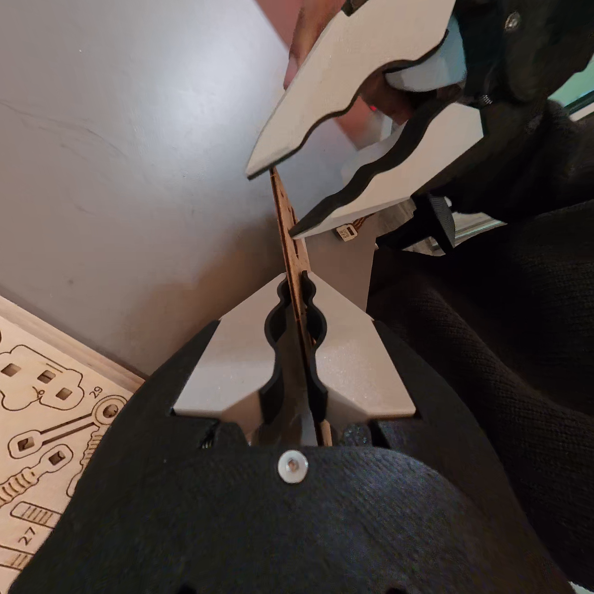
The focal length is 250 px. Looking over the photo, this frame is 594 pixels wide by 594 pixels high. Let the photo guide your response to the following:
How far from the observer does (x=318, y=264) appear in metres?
0.223

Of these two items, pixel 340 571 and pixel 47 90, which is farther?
pixel 47 90

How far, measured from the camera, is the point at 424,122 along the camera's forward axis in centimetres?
11.1

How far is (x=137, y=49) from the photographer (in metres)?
0.148

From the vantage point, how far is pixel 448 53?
11.2cm

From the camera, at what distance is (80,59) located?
126 millimetres

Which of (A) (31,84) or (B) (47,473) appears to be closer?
(B) (47,473)

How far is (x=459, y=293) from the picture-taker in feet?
1.064

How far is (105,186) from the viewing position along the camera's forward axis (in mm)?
121

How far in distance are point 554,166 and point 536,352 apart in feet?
0.680

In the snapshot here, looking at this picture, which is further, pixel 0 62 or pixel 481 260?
pixel 481 260

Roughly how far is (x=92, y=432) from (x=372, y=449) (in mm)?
99

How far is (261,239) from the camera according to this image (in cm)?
18.3

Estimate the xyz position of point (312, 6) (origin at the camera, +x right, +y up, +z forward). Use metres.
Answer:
(0.007, 0.128, 0.110)

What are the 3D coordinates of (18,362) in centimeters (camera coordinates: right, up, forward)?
(-9.2, -2.2, 8.2)

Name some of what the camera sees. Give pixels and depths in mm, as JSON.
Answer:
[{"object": "thin wooden part sheet", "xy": [282, 205], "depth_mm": 133}]

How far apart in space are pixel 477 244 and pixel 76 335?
43.0cm

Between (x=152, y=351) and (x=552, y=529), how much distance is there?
1.057ft
